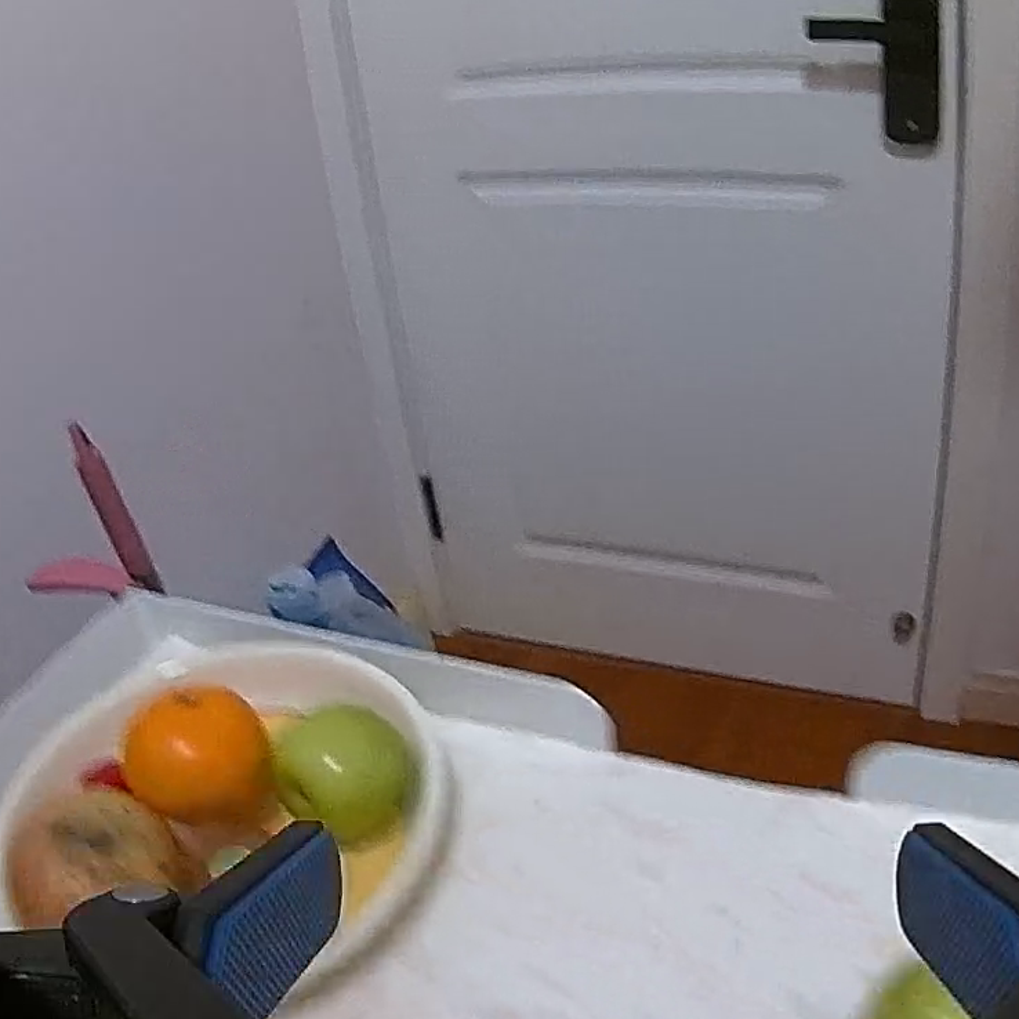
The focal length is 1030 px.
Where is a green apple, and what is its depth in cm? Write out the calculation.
Pixel: (340, 764)
Edges: (310, 714), (380, 832)
Size in the image = √((380 − 310)² + (832 − 714)²) = 137 px
Real size ≈ 5.3 cm
Distance = focal length × real size / size in the image = 1030 × 5.3 / 137 = 39.8 cm
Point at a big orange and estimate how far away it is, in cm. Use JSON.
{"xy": [195, 750], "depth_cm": 36.8}
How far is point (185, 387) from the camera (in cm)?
112.7
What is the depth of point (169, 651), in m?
0.50
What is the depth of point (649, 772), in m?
0.43
